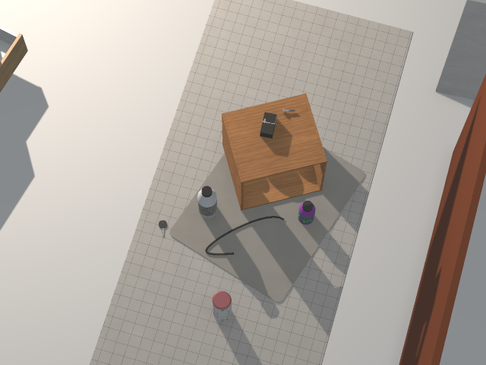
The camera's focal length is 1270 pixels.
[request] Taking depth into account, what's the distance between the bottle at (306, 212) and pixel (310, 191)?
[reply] 0.12 m
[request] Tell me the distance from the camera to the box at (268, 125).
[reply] 3.54 m
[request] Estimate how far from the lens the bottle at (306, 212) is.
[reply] 3.63 m
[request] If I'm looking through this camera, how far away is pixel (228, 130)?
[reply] 3.56 m
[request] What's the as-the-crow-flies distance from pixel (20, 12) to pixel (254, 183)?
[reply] 1.58 m
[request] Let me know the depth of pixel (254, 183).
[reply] 3.74 m
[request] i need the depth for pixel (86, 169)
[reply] 4.66 m
